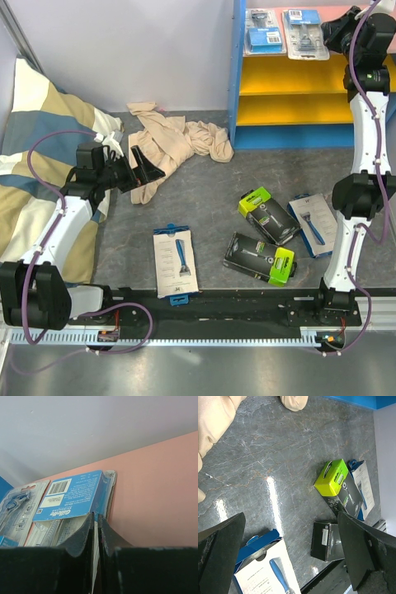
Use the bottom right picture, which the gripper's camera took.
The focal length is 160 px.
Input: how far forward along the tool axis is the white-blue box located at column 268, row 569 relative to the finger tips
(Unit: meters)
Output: 0.007 m
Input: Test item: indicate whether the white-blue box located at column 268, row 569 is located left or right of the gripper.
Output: Left
